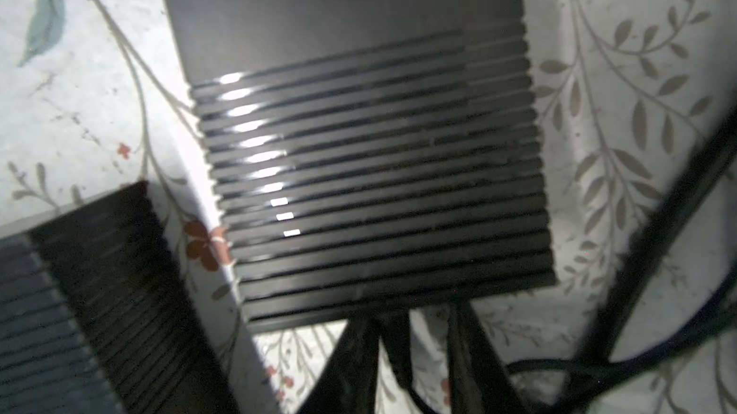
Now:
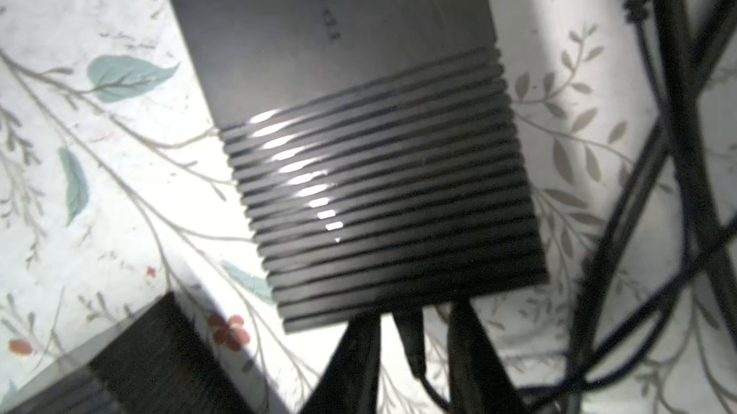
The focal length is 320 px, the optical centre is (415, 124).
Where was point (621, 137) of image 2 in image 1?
[703, 112]
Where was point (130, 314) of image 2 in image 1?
[78, 200]
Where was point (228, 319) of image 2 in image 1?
[212, 229]
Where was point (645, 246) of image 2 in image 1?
[694, 231]
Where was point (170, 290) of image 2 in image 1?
[143, 179]
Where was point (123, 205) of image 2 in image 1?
[108, 56]
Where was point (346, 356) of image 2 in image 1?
on the gripper
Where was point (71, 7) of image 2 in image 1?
out of view
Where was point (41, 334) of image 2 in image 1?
out of view
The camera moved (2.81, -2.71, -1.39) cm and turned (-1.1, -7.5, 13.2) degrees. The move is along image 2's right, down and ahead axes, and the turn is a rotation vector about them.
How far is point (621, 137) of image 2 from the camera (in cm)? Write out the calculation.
Match in image 1: (703, 112)
Lens distortion: small
Without the rotation = (703, 112) rotated by (1.1, 7.5, -13.2) degrees = (777, 23)
Disparity in x = 777 - 621 = 156 px
Pixels from centre = 777 - 415 = 362 px
Depth = (focal length × move right - pixels from centre × move ahead) / disparity = (320 × 2.81 - 362 × (-1.39)) / 156 = (899.2 - (-503.18)) / 156 = 1402.38 / 156 = 9.0 cm
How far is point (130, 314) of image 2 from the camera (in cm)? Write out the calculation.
Match in image 1: (78, 200)
Lens distortion: small, but non-square pixels can throw off triangulation
Estimated depth ≈ 11.8 cm
